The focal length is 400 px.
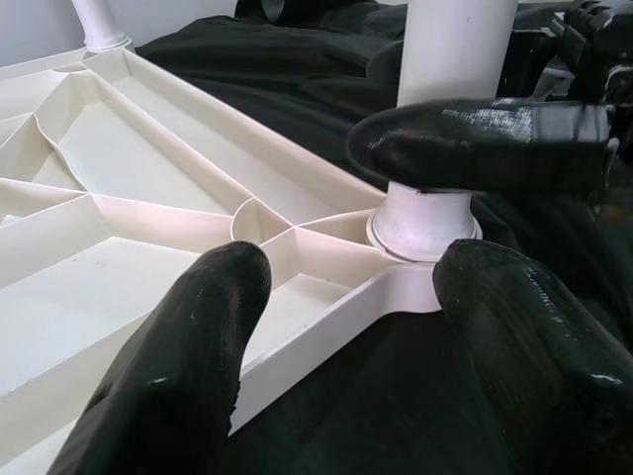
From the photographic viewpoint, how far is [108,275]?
0.530ft

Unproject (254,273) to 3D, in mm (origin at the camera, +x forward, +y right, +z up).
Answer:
(94, -15, -8)

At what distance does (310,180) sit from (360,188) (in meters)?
0.035

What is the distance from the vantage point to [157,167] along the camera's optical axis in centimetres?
22.2

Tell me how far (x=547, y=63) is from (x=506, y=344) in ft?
0.424

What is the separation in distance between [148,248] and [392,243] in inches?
3.98

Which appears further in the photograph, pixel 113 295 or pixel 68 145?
pixel 68 145

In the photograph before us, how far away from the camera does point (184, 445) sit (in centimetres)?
6.1

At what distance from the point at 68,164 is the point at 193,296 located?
191mm

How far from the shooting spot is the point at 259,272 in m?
0.098

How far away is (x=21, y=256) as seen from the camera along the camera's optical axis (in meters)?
0.156

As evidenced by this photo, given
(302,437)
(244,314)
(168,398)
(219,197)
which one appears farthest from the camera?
(219,197)

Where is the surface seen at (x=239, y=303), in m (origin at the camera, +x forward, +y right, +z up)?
(0.080, -0.016, -0.013)

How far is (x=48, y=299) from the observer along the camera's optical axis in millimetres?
153

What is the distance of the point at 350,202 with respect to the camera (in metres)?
0.184

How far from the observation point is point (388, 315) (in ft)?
0.527

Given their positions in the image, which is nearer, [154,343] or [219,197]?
[154,343]

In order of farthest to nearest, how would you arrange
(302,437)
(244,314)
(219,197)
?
(219,197) > (302,437) > (244,314)

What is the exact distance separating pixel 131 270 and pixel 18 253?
4.1 centimetres

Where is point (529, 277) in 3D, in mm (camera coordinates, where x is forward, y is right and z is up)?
(68, 34, -7)

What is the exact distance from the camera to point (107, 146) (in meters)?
0.240

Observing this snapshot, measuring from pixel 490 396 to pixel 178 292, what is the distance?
0.192 feet

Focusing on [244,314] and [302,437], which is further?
[302,437]
